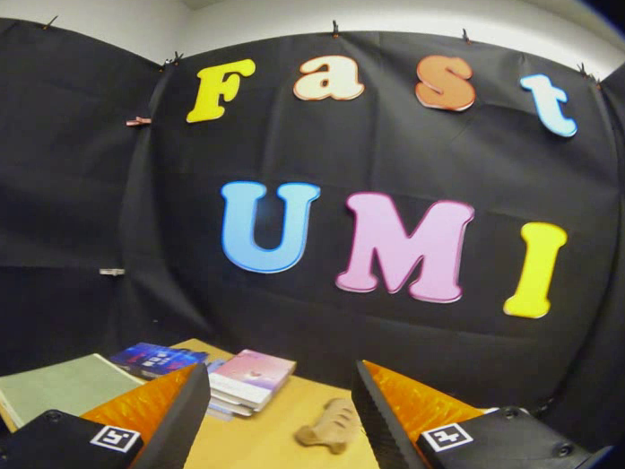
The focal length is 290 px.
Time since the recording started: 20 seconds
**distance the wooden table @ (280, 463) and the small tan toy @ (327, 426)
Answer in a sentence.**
That's roughly 13.3 centimetres.

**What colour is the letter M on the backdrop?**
The letter M is pinkish purple.

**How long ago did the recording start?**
The recording started 20 seconds ago.

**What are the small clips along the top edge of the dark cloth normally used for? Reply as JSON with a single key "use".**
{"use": "holding fabric or other light items in place"}

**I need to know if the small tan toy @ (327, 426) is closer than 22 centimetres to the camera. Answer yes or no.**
No

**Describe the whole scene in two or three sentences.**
A gripper with two jaws reaches over a table that holds a few books or boxes and a small knobbly object. Behind it, a dark cloth backdrop hangs on the wall with large colourful letters spelling out two words. Part of a pale wall shows above the cloth.

